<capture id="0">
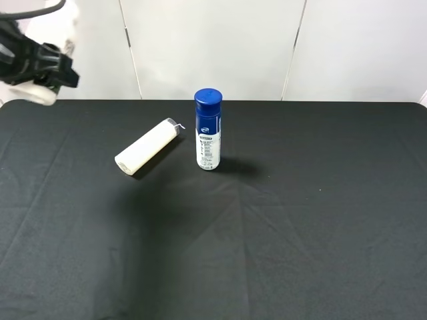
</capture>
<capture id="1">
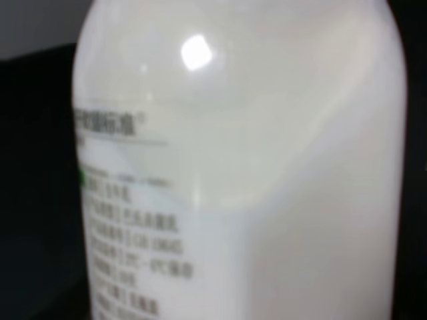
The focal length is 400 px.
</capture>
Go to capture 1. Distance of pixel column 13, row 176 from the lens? 37 centimetres
